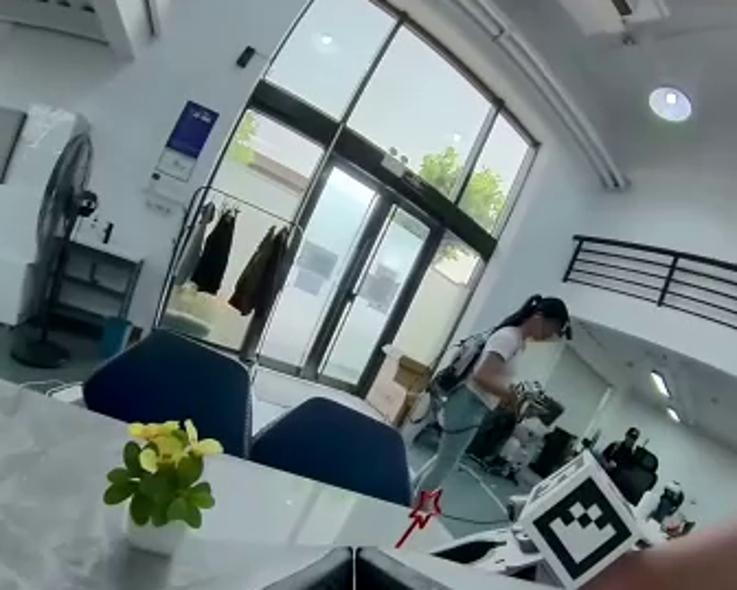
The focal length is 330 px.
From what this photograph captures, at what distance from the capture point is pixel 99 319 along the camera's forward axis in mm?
2815

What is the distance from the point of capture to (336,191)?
4.456 meters

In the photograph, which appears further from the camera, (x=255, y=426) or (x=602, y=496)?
(x=255, y=426)

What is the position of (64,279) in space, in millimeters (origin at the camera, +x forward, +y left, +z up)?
(2689, 2996, 349)

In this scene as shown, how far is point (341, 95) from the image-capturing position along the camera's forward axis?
14.050ft

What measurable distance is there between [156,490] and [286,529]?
0.250m

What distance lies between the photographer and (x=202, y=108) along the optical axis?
3261mm

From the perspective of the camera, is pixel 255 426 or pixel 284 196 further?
pixel 284 196

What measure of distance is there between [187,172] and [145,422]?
10.879 ft

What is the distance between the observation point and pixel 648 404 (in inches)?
260.33

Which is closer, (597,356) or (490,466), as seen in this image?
(490,466)

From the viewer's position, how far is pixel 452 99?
5.084 metres

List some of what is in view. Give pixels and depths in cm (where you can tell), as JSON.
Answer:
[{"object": "coat rack", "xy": [191, 237], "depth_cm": 311.9}, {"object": "round ceiling light", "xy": [670, 101]}]

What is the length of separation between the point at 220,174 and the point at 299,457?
12.548 feet

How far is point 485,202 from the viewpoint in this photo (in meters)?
5.641

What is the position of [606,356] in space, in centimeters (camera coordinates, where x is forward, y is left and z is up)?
(674.6, -553.1, -112.9)

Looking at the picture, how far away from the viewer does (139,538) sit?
0.891ft

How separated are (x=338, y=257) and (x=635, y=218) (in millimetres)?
5505
